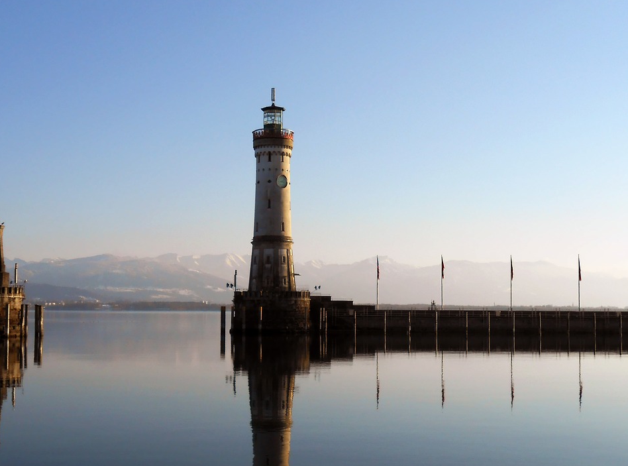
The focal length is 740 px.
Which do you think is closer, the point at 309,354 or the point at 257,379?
the point at 257,379

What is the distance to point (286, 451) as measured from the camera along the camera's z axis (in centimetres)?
2575

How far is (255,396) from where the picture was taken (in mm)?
40124

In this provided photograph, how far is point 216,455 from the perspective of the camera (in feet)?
81.8

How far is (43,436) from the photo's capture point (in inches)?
1105

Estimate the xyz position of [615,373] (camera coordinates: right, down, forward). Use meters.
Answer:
(21.91, 10.22, 53.36)

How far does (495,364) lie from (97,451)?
41548 mm

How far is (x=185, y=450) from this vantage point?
25.8 m

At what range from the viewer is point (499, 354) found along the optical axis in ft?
230

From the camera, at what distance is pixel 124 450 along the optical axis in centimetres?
2562

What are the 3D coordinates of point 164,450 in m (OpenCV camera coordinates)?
(-5.24, 7.63, 25.71)

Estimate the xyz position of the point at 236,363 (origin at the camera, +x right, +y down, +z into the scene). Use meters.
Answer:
(-6.26, 10.61, 59.71)

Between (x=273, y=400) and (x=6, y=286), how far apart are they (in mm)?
50448

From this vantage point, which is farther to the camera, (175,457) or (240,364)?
(240,364)

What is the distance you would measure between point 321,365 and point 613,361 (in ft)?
84.9

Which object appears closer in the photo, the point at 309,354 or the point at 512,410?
the point at 512,410

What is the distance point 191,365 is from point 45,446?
34.7 m

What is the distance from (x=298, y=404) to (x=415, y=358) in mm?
30113

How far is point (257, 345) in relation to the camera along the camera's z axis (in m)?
78.3

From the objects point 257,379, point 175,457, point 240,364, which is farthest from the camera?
point 240,364

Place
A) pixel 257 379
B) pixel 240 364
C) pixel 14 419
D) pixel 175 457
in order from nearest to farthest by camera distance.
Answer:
pixel 175 457 < pixel 14 419 < pixel 257 379 < pixel 240 364

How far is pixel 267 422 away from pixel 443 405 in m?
10.1

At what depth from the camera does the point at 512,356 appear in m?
68.5
